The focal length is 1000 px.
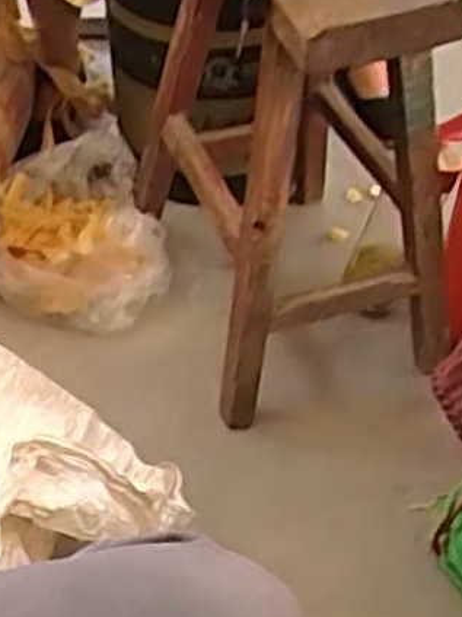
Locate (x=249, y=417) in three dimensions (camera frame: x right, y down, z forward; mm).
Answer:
(20, 116, 1066)

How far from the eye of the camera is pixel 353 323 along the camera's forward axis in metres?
1.227

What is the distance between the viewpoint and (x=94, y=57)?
5.308 ft

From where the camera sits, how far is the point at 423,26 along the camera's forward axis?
0.823m

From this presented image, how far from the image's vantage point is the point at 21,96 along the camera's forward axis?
1372mm

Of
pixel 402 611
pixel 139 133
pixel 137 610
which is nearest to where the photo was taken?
pixel 137 610

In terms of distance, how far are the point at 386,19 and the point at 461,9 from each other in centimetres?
6.1

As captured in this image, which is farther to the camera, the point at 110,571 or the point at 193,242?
the point at 193,242

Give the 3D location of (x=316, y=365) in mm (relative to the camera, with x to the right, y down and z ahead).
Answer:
(99, 67, 1173)

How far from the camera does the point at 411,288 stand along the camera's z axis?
105.9 cm

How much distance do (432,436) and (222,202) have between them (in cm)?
33.0

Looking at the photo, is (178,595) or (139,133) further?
(139,133)

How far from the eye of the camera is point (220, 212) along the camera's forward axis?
1054 millimetres

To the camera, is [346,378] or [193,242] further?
[193,242]

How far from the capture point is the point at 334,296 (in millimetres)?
1029

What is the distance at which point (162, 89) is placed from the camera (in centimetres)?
123.5

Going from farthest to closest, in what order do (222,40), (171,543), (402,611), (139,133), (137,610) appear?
(139,133)
(222,40)
(402,611)
(171,543)
(137,610)

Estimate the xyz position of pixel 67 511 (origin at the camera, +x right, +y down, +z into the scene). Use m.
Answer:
(-0.104, 0.129, 0.626)

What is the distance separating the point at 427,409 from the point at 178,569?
745mm

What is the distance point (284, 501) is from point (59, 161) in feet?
1.842

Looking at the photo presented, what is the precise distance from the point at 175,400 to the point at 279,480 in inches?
5.70

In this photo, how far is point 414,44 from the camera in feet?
2.712

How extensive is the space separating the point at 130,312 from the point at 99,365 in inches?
3.42
